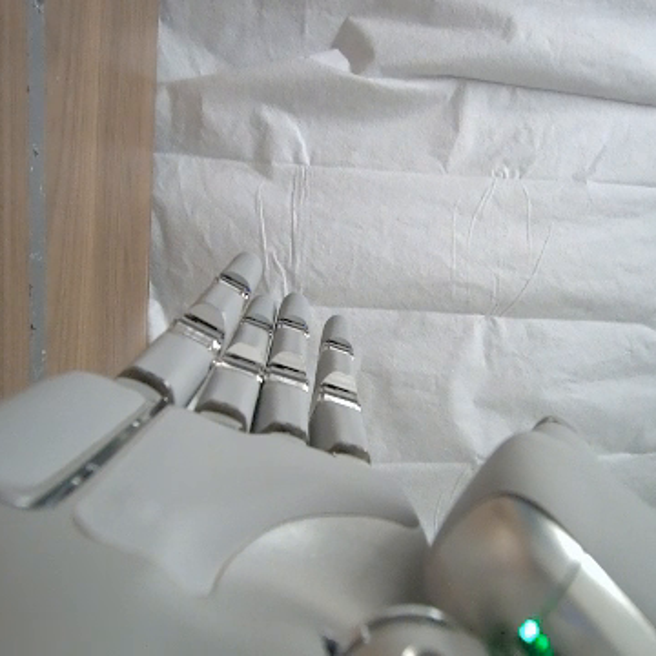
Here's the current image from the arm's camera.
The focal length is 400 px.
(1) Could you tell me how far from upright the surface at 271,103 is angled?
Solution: 2°
